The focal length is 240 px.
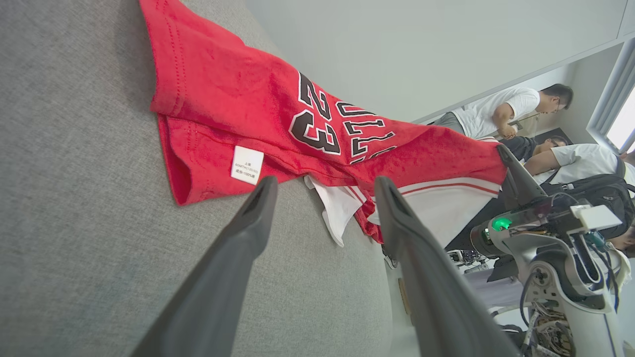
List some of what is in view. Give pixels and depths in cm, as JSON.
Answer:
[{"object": "garment", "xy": [258, 104], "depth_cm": 21.6}]

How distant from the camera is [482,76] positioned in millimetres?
710

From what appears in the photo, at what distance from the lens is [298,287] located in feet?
0.84

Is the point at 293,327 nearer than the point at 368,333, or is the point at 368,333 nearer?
the point at 293,327

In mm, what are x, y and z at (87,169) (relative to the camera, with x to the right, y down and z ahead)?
(-117, -2, 118)

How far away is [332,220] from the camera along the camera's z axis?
1.065 ft

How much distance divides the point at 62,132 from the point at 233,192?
10.1 cm

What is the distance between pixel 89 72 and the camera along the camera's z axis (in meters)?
0.12

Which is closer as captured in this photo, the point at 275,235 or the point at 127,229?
the point at 127,229

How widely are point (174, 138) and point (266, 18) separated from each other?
62.9 cm

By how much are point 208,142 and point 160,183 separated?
0.149ft

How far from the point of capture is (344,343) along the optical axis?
1.081ft

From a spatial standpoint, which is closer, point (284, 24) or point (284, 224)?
point (284, 224)

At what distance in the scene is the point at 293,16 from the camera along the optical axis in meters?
0.64

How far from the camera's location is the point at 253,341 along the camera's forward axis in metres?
0.20

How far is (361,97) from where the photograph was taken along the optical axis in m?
0.81

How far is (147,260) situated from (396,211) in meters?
0.14

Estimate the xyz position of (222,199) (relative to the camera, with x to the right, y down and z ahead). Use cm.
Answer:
(-7.4, 2.1, 18.7)
